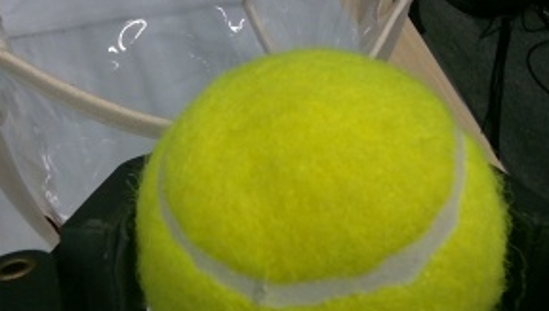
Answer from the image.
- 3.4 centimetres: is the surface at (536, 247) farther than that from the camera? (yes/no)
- yes
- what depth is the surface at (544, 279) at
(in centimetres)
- about 7.0 centimetres
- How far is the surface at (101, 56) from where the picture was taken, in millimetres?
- about 384 millimetres
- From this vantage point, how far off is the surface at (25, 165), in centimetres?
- about 20.2 centimetres
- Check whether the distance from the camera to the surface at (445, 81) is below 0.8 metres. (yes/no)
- yes
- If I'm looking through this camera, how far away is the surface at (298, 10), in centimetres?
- about 46.2 centimetres
